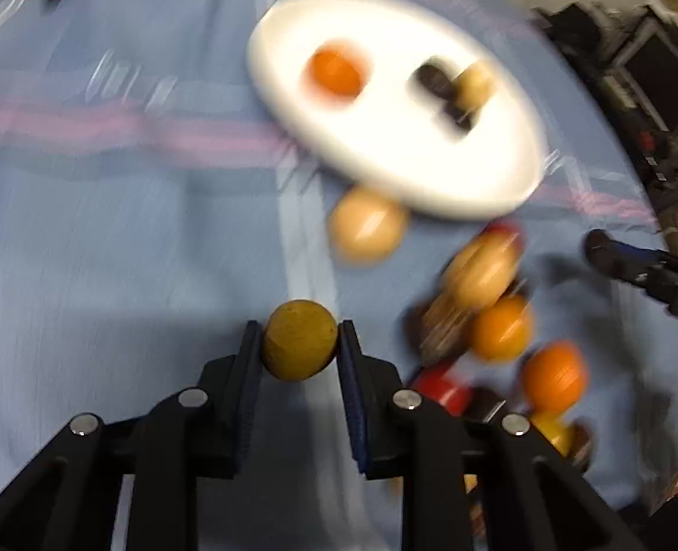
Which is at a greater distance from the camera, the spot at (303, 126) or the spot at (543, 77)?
spot at (543, 77)
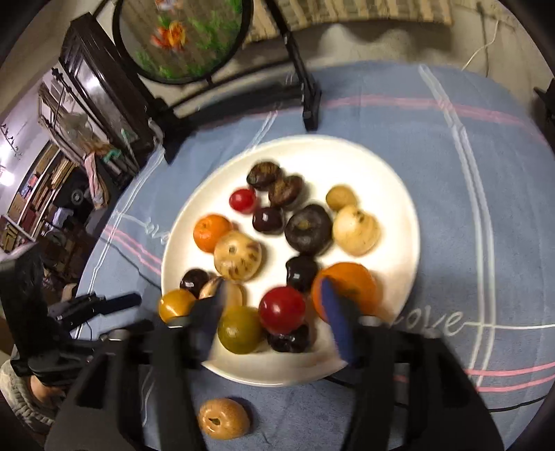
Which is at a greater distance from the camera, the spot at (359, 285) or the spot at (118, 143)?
spot at (118, 143)
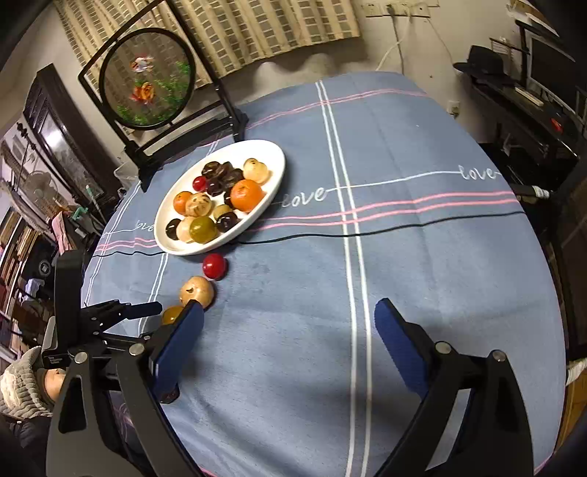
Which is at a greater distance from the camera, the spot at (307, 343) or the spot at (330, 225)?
spot at (330, 225)
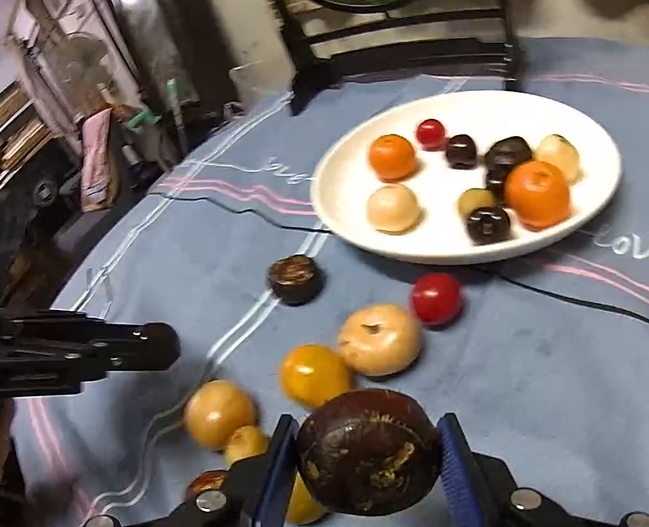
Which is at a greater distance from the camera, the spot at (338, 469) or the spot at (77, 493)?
spot at (77, 493)
